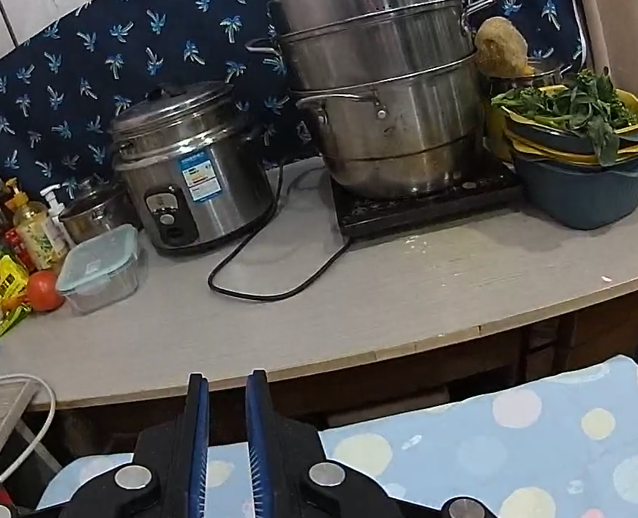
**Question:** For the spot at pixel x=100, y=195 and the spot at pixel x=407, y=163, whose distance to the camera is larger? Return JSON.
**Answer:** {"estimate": "spot at pixel x=100, y=195"}

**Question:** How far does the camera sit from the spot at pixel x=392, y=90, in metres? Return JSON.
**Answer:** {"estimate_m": 0.53}

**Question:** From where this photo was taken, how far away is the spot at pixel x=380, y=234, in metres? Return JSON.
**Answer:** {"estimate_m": 0.65}

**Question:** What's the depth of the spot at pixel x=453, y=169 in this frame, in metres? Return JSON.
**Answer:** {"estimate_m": 0.61}

